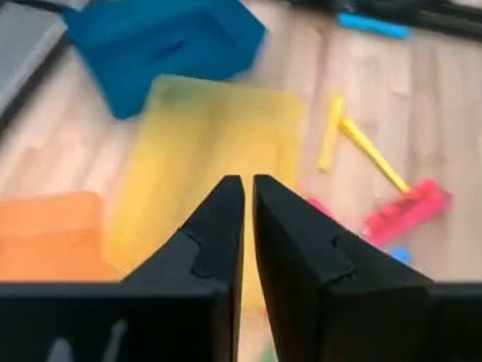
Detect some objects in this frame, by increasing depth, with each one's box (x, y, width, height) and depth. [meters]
1. red plastic object: [364, 179, 87, 66], 0.534 m
2. yellow marker: [317, 96, 27, 76], 0.573 m
3. yellow plastic tray: [107, 76, 196, 232], 0.596 m
4. yellow marker: [340, 118, 69, 76], 0.605 m
5. bright blue marker: [337, 14, 75, 25], 0.742 m

